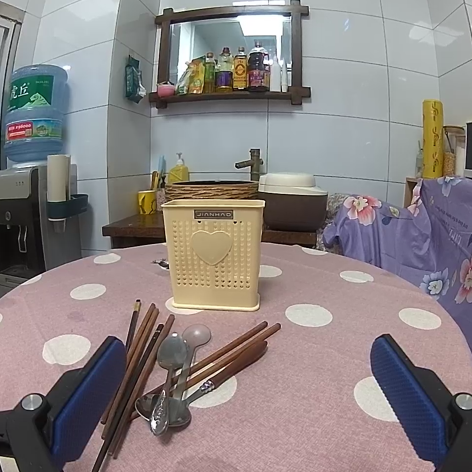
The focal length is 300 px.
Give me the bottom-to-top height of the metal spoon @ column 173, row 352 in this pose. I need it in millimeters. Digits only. 19
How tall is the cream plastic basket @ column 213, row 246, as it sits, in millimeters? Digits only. 150
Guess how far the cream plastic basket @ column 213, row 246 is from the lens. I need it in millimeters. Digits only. 414
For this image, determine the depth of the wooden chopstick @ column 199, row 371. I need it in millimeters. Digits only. 301
